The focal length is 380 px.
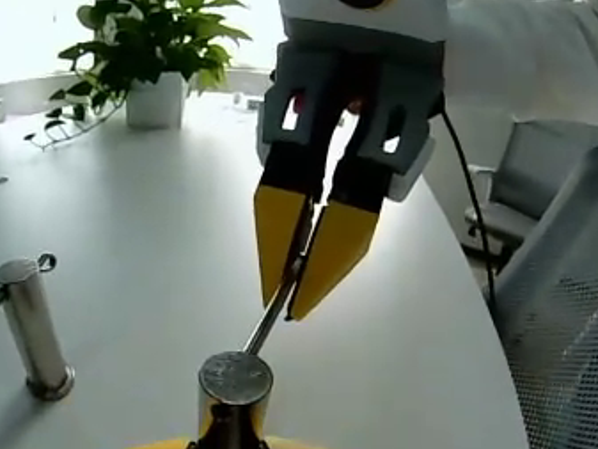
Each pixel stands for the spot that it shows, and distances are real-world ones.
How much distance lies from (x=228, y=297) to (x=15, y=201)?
29.2 centimetres

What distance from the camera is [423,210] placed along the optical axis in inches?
18.42

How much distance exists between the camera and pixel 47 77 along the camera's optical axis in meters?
2.627

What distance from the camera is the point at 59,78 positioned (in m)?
2.627

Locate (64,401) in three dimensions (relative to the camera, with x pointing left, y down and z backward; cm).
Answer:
(10.3, 7.9, -13.1)

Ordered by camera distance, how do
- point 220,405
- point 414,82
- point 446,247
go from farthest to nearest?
1. point 446,247
2. point 414,82
3. point 220,405

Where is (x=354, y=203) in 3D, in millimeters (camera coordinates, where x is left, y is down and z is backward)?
(-21, -8, -143)

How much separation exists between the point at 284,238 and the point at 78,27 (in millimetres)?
3374

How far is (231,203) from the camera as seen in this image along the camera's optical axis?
385 mm

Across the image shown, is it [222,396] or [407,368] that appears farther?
[407,368]

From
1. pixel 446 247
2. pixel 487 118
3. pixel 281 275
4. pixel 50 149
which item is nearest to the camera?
pixel 281 275

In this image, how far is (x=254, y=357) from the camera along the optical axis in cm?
9.9

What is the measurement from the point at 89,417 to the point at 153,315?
0.080m

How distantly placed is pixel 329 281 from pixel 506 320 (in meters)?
0.210

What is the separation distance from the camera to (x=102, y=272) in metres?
0.232

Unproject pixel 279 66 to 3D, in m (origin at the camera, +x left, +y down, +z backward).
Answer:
(0.006, -0.076, -0.171)

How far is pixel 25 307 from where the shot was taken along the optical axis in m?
0.112

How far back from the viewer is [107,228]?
295 mm

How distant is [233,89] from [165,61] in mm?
1819

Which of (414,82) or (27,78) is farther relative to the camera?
(27,78)

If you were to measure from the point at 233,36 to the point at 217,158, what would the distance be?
13.43 inches

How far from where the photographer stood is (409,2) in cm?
13.2

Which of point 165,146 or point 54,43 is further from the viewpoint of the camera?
point 54,43
